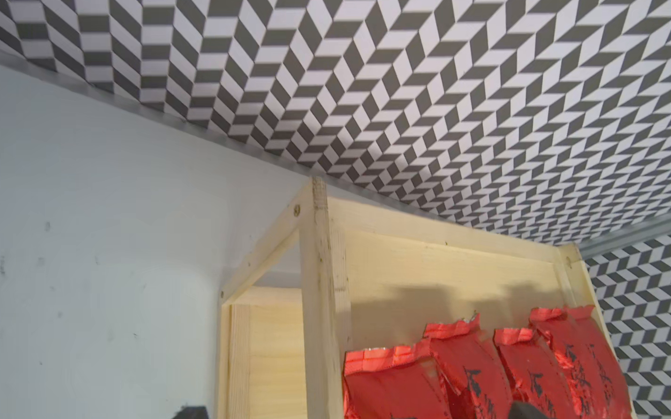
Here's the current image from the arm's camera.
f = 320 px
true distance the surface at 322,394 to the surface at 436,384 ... 61 millimetres
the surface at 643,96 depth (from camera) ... 386 millimetres
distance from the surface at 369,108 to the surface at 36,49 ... 348 millimetres
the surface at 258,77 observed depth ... 362 millimetres
